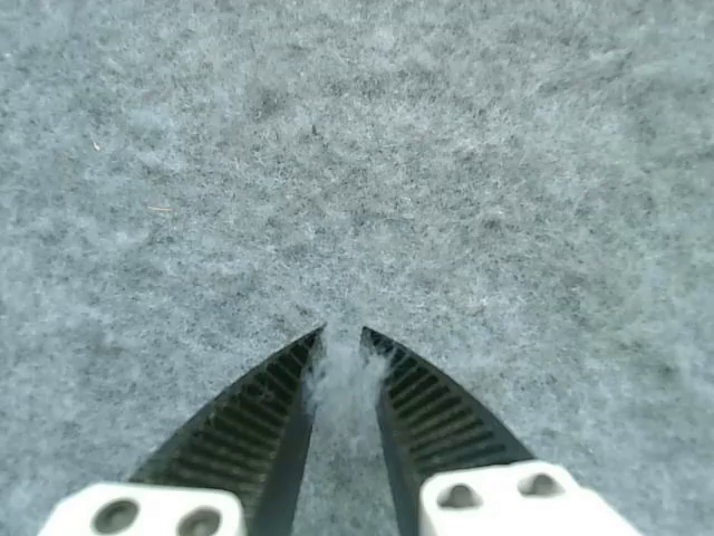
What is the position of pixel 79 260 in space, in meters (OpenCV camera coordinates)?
(-0.079, -0.001, 0.144)

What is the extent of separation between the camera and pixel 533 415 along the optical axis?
0.14 m

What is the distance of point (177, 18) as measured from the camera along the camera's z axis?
0.498 feet

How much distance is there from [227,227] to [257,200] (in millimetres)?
12

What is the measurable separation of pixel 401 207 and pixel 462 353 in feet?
0.14

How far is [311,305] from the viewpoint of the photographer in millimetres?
141

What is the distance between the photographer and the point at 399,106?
0.482 ft

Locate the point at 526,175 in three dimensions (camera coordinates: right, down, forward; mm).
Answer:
(48, -25, 143)

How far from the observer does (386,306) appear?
5.53 inches

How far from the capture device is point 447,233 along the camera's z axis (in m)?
0.14

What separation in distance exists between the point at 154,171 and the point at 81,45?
0.05m

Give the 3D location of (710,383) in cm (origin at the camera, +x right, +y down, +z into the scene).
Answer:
(9.5, 3.2, 13.6)

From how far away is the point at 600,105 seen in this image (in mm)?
145

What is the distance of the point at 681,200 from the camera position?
14.2cm

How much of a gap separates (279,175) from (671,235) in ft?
0.36

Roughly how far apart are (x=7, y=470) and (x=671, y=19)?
0.750 feet

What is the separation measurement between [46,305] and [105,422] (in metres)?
0.04

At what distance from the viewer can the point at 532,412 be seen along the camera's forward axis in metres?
0.14
